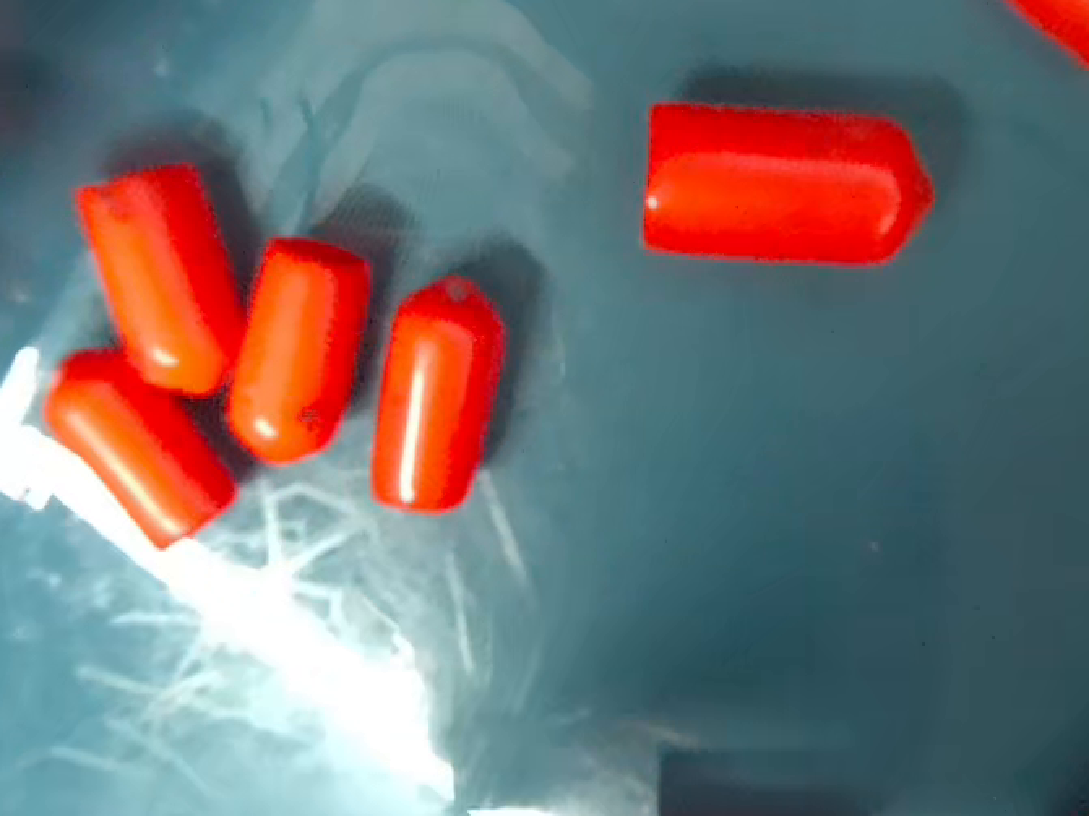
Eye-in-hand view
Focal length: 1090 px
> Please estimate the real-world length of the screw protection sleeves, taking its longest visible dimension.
Maybe 2.4 cm.
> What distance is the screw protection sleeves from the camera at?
I'd estimate 9.1 cm.
